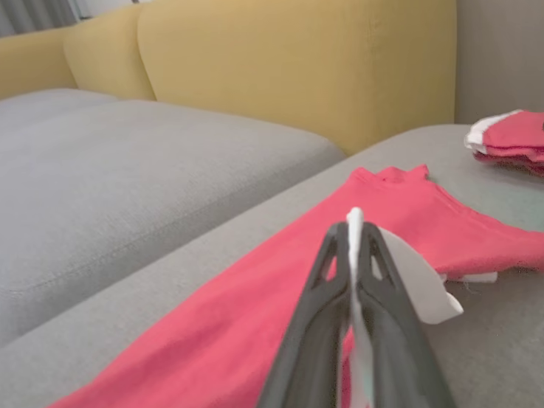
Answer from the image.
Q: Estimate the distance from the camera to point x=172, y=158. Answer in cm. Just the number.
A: 62.8
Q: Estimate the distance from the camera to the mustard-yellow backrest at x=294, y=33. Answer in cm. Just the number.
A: 70.9
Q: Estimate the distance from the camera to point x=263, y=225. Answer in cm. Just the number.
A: 35.2
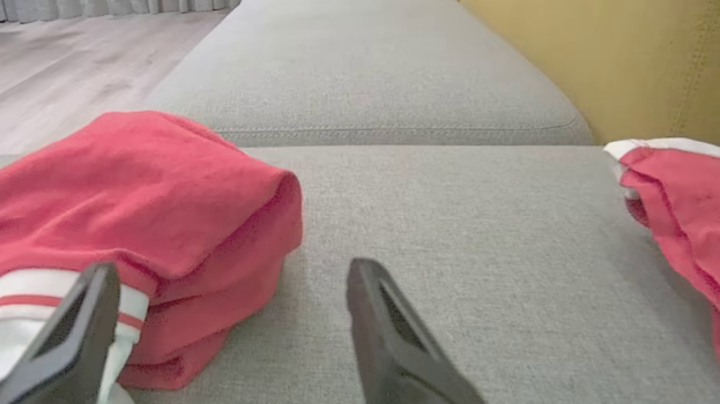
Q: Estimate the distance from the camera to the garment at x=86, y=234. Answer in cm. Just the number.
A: 18.7
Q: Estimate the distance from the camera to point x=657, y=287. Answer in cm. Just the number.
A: 30.4
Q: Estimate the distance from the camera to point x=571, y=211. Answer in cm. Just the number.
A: 37.2
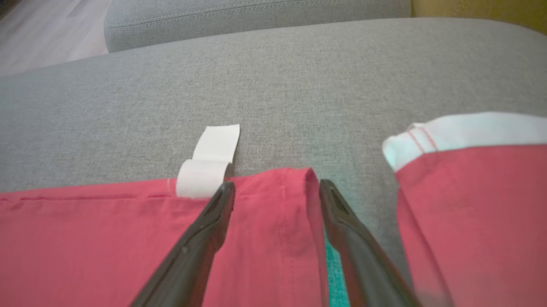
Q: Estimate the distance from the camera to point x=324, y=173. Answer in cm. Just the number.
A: 12.4
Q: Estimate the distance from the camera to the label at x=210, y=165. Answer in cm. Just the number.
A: 12.0
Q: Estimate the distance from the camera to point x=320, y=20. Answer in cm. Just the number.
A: 31.1
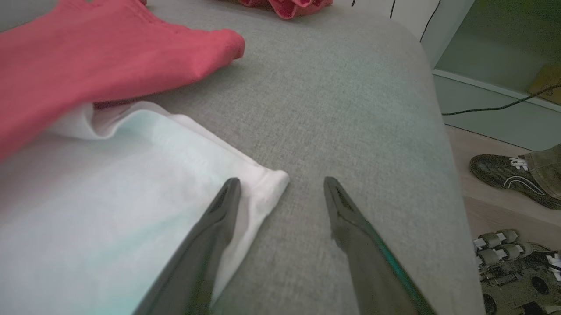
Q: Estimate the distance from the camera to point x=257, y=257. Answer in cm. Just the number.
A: 8.7
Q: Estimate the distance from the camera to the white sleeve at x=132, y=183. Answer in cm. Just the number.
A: 9.4
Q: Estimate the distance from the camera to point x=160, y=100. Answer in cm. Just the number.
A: 12.9
